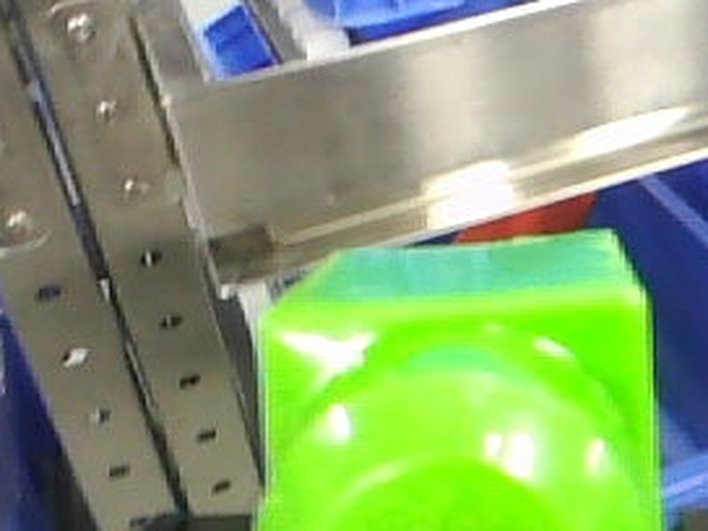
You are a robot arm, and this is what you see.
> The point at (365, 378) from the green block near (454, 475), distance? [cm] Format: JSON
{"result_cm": 1.0}
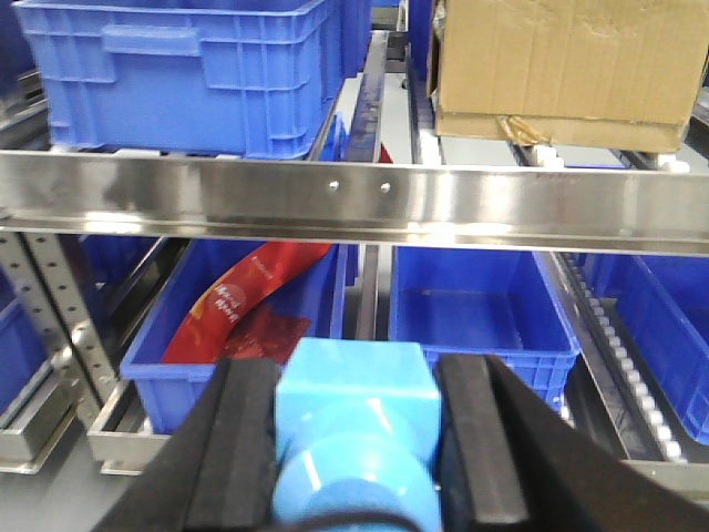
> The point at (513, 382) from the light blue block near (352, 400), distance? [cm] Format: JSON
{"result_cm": 3.0}
